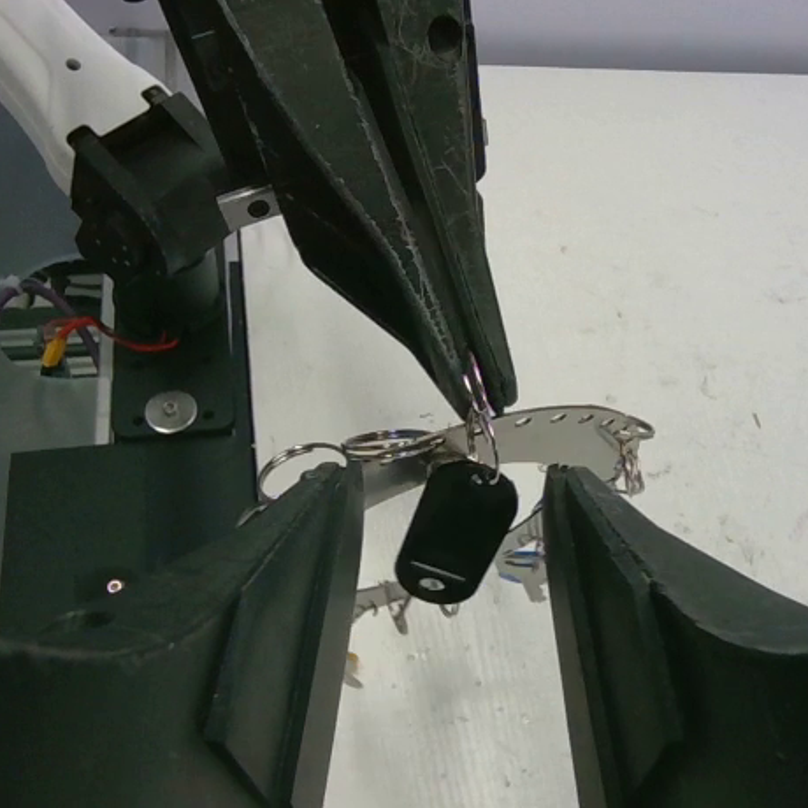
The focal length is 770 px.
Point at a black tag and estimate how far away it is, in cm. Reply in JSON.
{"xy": [469, 501], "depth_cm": 17.1}
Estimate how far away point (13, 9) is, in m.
0.371
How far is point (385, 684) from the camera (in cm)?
40.6
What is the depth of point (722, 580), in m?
0.088
